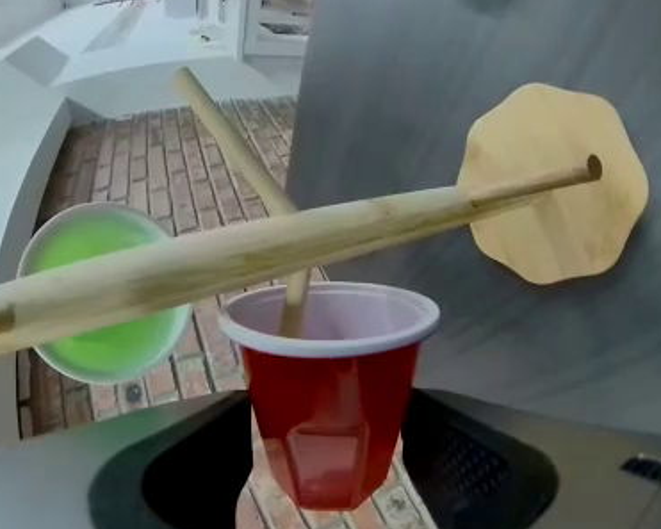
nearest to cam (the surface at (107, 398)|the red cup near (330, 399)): The red cup near (330, 399)
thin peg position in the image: (291, 300)
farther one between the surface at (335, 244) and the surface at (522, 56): The surface at (522, 56)
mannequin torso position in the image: Can't see any mannequin torso
